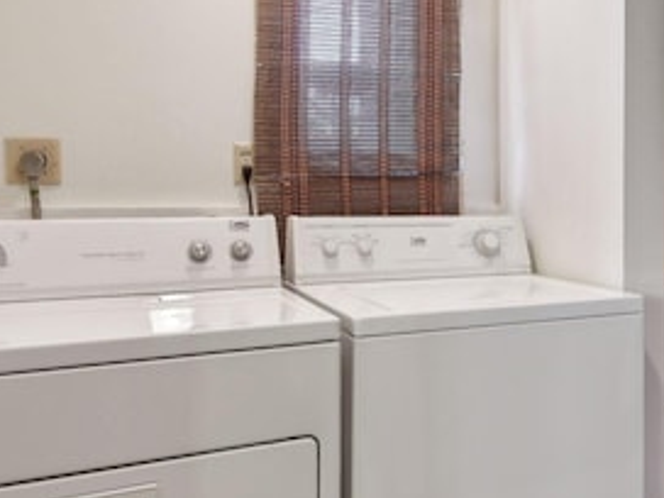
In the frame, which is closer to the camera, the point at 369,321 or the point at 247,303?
the point at 369,321

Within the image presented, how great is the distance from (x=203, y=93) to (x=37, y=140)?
0.41m

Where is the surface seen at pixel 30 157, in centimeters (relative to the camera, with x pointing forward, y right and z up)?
(200, -71, 23)

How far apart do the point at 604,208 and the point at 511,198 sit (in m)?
0.56

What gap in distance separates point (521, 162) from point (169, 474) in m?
1.33

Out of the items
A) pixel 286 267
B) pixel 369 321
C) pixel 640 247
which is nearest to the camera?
pixel 369 321

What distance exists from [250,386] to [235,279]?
0.61 meters

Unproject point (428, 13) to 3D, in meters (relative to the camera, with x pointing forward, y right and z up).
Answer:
(2.18, 0.30, 0.72)

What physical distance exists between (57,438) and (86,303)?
1.78 feet

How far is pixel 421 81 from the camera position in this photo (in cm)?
219

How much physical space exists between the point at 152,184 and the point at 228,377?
0.95m

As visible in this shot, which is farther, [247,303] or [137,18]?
[137,18]

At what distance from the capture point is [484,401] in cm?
135

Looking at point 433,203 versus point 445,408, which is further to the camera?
point 433,203

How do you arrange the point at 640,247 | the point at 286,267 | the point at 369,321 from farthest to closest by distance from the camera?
the point at 286,267, the point at 640,247, the point at 369,321

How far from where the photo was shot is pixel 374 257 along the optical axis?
75.7 inches

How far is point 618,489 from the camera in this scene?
1.43 m

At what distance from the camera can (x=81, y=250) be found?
1795 millimetres

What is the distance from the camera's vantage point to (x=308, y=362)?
129 cm

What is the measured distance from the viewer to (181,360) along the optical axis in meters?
1.24

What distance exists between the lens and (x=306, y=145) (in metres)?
2.12

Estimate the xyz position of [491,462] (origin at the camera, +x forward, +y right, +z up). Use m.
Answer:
(1.35, 0.31, -0.41)

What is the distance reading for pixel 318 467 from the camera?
1.30 m
